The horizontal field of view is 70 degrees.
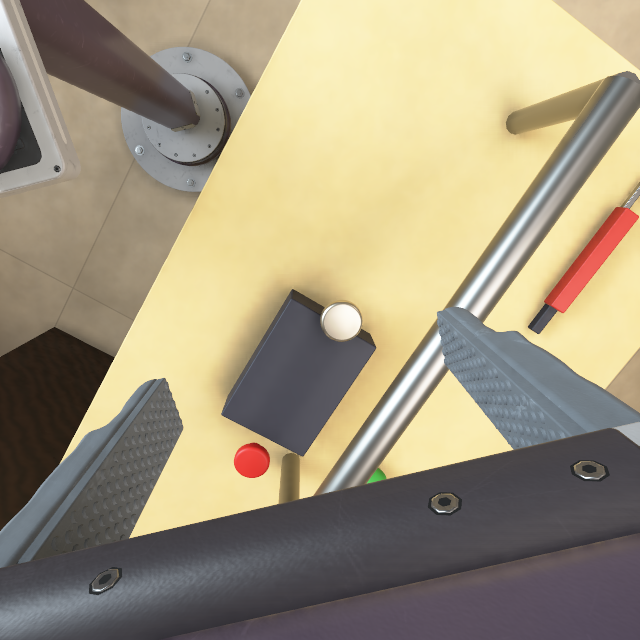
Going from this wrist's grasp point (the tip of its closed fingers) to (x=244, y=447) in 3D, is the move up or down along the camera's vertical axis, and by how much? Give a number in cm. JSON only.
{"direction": "down", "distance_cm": 12.0}

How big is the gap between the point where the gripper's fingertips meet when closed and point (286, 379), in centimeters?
32.7

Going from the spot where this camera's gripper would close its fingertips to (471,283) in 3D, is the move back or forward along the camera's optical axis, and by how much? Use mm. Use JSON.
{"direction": "forward", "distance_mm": 167}

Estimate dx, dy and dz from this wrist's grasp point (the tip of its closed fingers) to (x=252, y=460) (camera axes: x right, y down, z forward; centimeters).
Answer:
(-6.9, 13.5, 31.8)

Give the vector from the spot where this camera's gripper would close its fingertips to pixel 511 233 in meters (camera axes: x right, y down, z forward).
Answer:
(0.149, -0.085, 0.155)

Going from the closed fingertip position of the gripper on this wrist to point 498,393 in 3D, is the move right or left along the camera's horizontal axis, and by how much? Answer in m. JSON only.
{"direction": "right", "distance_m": 0.055}

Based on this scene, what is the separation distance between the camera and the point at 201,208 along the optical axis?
0.501 meters

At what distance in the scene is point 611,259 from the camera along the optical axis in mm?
533

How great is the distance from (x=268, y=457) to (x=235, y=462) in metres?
0.037

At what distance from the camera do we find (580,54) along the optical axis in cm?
47.1

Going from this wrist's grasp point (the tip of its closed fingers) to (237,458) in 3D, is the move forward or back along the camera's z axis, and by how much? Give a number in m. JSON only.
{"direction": "forward", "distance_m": 0.317}

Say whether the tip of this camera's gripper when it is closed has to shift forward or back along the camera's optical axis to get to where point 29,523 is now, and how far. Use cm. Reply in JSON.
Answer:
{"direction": "back", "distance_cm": 8.1}

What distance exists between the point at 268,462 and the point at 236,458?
0.036 m

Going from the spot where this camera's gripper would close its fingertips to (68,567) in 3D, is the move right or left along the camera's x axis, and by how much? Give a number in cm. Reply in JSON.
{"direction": "left", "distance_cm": 3.4}

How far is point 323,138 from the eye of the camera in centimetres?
48.5

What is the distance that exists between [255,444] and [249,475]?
3.6cm

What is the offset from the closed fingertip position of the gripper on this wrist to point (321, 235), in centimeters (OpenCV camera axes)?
(0.7, -11.6, 32.9)

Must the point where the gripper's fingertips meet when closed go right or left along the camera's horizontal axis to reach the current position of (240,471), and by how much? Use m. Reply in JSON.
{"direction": "left", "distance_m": 0.083}

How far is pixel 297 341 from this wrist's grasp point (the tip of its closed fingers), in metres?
0.311

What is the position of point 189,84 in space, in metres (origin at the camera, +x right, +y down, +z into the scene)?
(-0.325, -0.587, 1.130)
